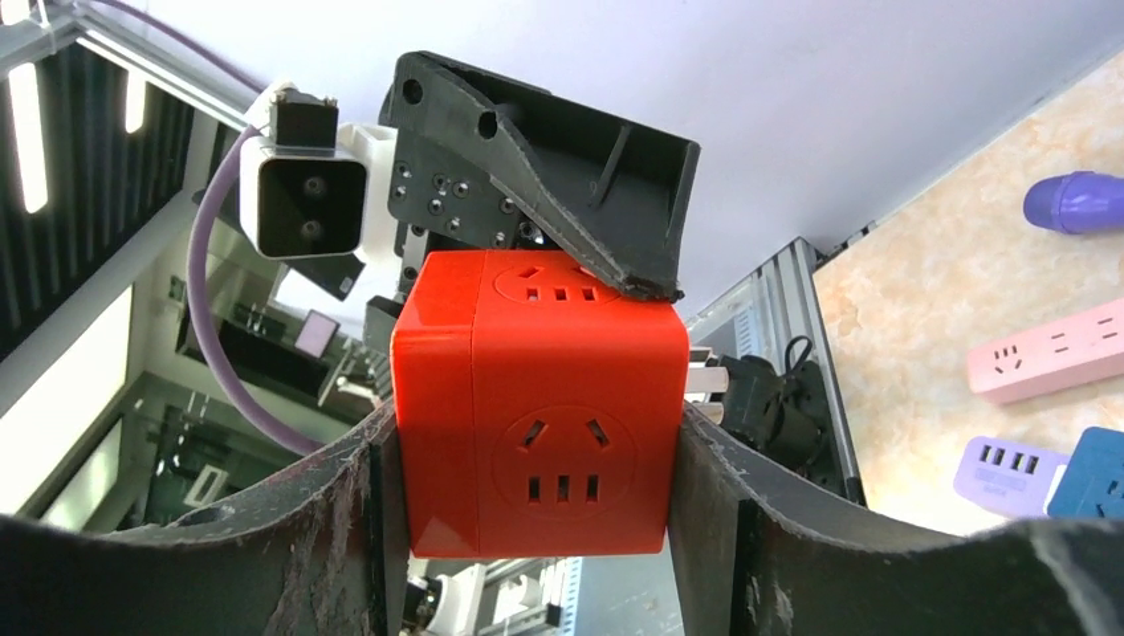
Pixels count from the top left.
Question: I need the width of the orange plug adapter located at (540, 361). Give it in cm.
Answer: 5.7 cm.

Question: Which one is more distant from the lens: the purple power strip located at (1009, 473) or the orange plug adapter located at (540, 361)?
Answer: The purple power strip.

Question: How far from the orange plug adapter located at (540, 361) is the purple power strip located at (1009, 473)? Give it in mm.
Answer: 443 mm.

